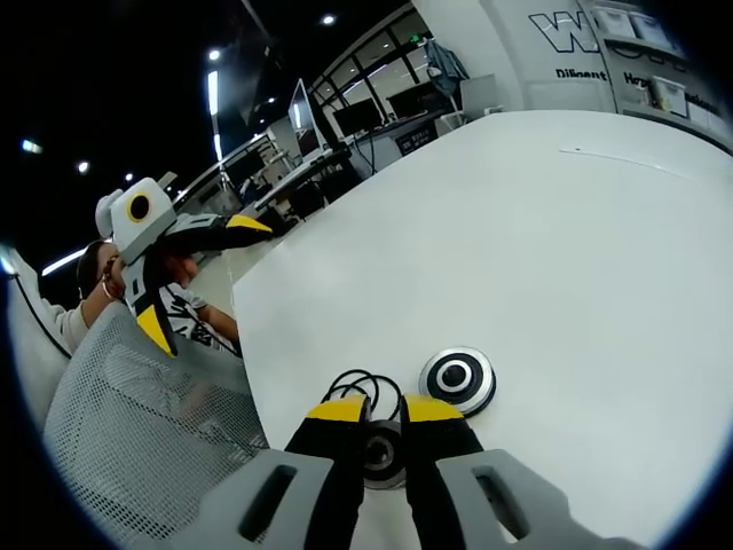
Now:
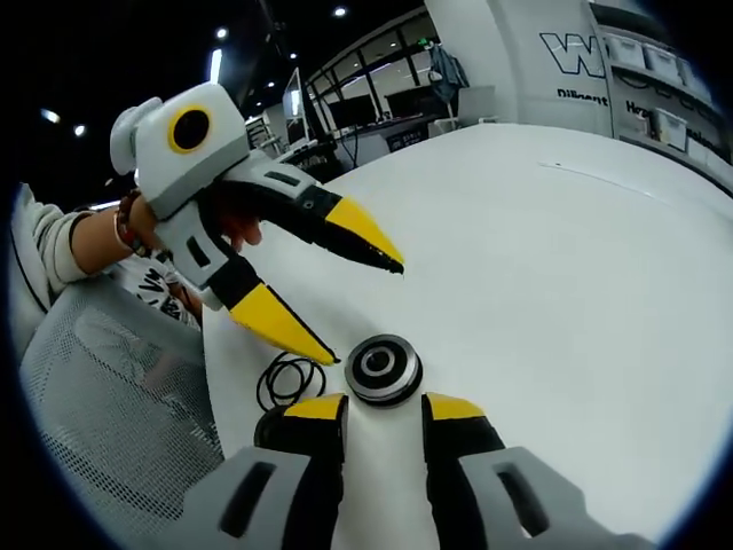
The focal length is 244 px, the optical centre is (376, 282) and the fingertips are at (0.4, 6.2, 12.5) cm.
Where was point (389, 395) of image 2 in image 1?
[468, 410]
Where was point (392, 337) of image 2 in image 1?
[463, 349]
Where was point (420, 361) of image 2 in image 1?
[494, 373]
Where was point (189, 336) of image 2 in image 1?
[225, 360]
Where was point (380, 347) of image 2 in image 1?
[455, 361]
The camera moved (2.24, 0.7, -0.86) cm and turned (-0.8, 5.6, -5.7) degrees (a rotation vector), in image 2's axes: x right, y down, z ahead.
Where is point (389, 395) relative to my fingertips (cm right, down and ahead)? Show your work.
In image 1: (468, 410)
Lens distortion: too large to triangulate
Estimated depth ≈ 11.6 cm
Right of the camera ≈ 0.6 cm
Down from the camera ≈ 5.8 cm
From the fingertips = (right, down, depth) - fingertips = (0.6, 5.8, 11.6) - (0.4, 6.2, 12.5) = (0.2, -0.4, -0.9) cm
Would the fingertips close on that exact spot? yes
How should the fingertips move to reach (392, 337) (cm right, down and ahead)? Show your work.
In image 1: (463, 349)
Lens distortion: too large to triangulate
Estimated depth ≈ 13.8 cm
Right of the camera = (x - centre x) * depth / focal length = (392 - 376) * 13.8 / 244 = 0.9 cm
Down from the camera = (y - centre y) * depth / focal length = (337 - 282) * 13.8 / 244 = 3.1 cm
From the fingertips = (right, down, depth) - fingertips = (0.9, 3.1, 13.8) - (0.4, 6.2, 12.5) = (0.5, -3.1, 1.3) cm
Would the fingertips close on that exact spot? no
